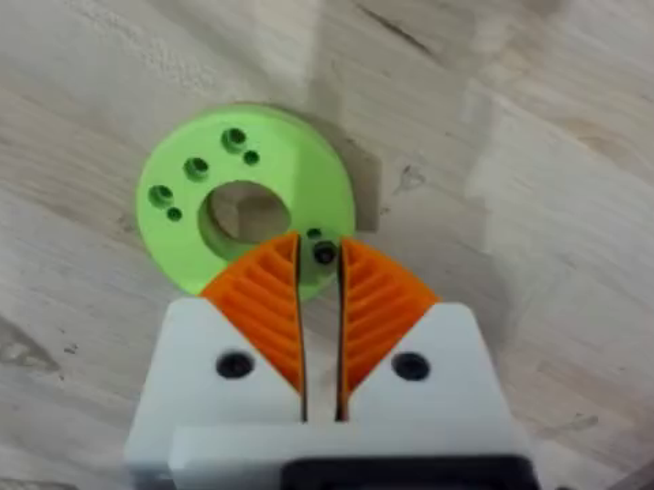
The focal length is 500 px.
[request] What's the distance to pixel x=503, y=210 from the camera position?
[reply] Maybe 21.9 cm.
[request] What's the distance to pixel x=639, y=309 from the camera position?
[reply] Maybe 24.4 cm.
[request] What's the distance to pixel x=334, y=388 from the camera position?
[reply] Maybe 26.0 cm.
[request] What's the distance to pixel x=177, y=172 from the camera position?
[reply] Maybe 18.7 cm.
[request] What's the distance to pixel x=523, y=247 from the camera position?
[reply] Maybe 22.7 cm.
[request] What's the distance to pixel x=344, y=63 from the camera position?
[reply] Maybe 19.0 cm.
